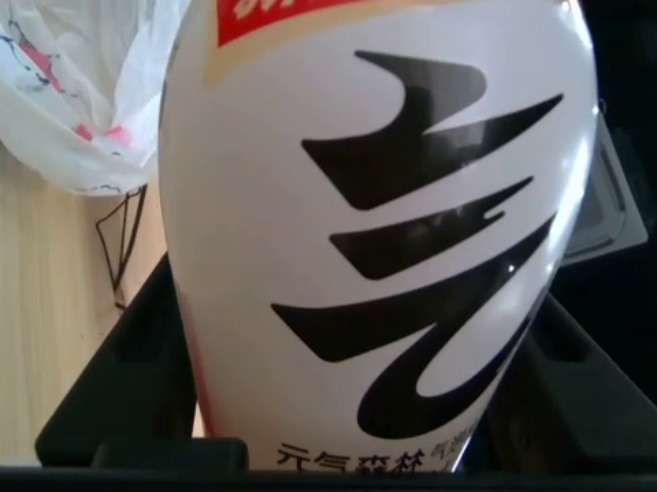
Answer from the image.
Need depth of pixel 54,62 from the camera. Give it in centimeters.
Looks like 34.6cm.
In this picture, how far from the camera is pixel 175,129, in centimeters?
Pixel 175,129 sits about 6.1cm away.
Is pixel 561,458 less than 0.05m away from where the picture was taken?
no
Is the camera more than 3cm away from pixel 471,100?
yes
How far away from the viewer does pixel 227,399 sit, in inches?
Looks like 3.0in.
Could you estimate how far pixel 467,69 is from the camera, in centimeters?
The depth is 5.5cm.
